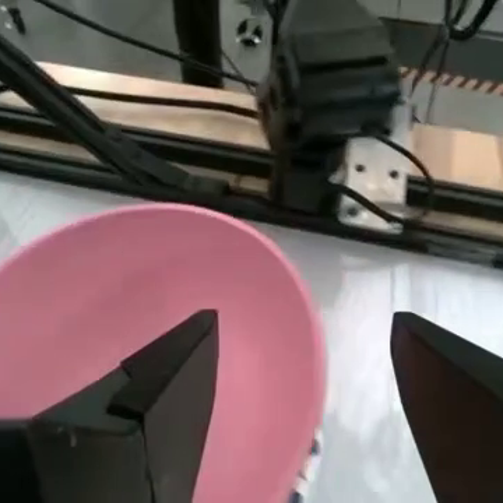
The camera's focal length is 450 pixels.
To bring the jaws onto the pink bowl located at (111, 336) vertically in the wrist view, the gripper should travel 2.5 inches down.
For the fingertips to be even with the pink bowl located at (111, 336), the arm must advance 4.1 inches.
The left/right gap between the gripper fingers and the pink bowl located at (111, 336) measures 3.4 inches left.
